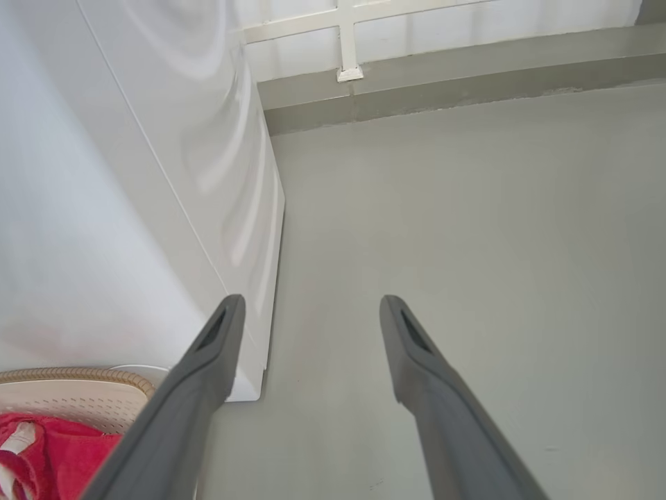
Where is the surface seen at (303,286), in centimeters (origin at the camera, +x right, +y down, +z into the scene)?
(-5.3, 6.4, 58.4)

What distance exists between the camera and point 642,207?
63.6 centimetres

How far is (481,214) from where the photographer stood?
67.1 centimetres

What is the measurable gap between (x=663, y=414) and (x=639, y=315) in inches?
5.56

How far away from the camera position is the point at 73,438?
1.127 feet

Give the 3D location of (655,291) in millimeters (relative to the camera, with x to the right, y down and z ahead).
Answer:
(458, 59, 507)

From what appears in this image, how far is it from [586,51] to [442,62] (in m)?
0.378

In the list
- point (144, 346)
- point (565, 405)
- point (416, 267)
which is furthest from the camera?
point (416, 267)

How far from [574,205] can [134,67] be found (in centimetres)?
71.7

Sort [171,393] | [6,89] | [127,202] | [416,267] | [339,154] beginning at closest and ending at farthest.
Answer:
[171,393] < [6,89] < [127,202] < [416,267] < [339,154]

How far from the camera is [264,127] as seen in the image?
2.103 ft

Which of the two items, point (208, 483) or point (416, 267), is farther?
point (416, 267)

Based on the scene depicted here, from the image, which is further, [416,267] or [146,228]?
[416,267]

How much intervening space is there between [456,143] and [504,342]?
0.563 meters

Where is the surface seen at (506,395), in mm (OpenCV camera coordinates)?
(210, 177, 418)

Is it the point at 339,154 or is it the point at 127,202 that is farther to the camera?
the point at 339,154

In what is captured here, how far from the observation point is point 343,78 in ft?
3.477

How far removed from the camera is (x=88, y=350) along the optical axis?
0.316 m

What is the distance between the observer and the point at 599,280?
532 millimetres

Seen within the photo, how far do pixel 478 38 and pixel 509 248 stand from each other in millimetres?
918

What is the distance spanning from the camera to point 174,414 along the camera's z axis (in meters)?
0.063

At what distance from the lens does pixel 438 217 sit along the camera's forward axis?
0.680 metres

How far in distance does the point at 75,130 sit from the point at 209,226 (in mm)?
159
